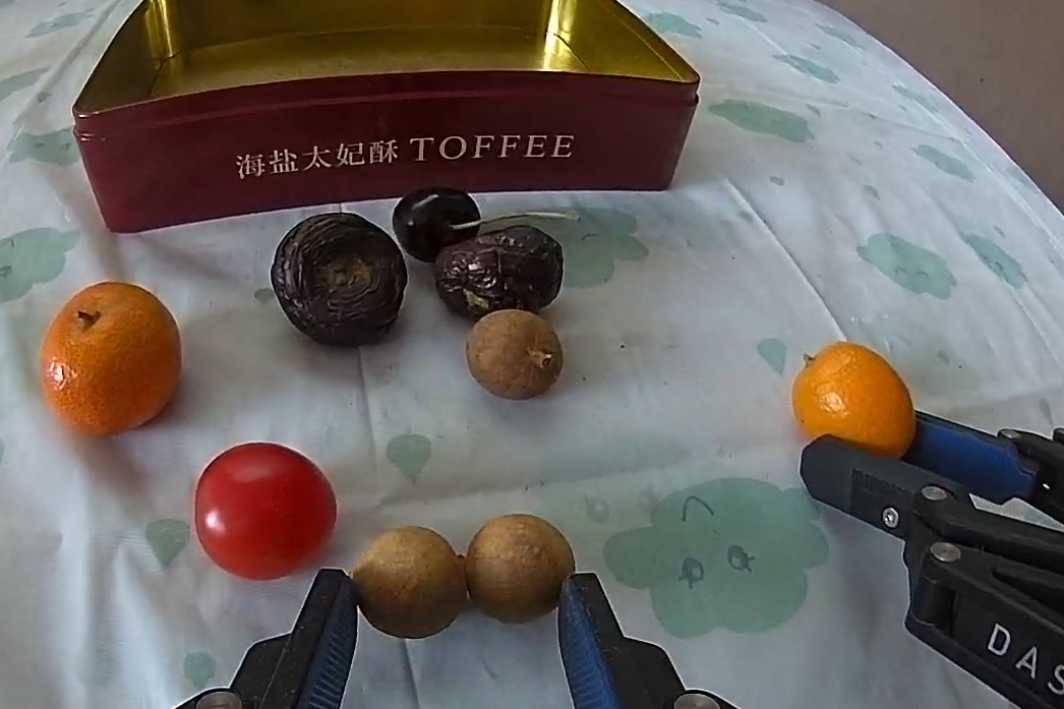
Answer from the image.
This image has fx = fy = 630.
In the real scene, the red tomato at (267, 510) and the dark wrinkled fruit at (340, 271) are separated by 0.073 meters, point to point.
To grasp the dark wrinkled fruit at (340, 271), the gripper must open about 0.038 meters.
Of the dark wrinkled fruit at (340, 271) and the red tomato at (267, 510), the one sitting further away is the dark wrinkled fruit.
